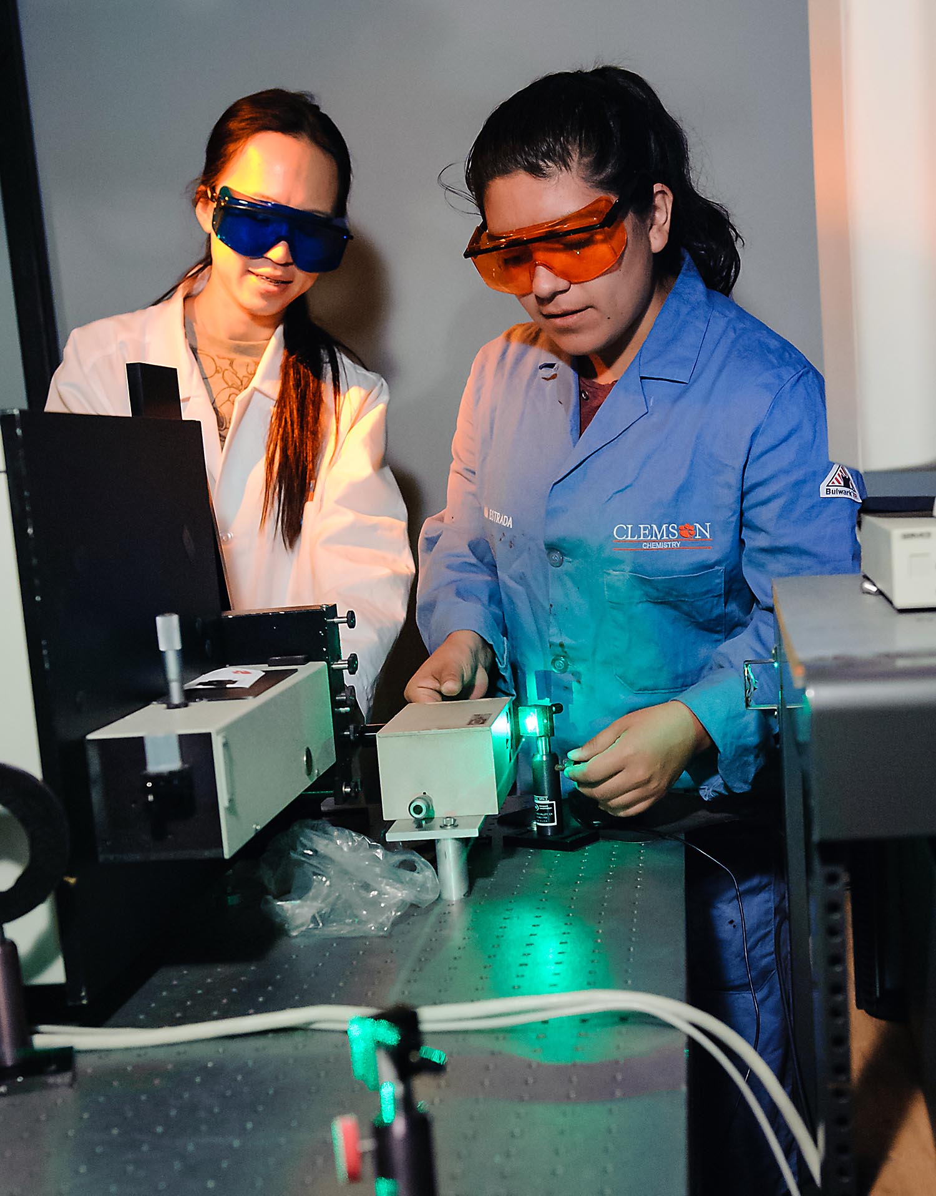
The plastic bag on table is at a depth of 1.47 meters.
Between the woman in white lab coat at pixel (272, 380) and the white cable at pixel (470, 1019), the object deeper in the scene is the woman in white lab coat.
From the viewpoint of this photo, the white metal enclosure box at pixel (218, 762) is 1.23 meters away.
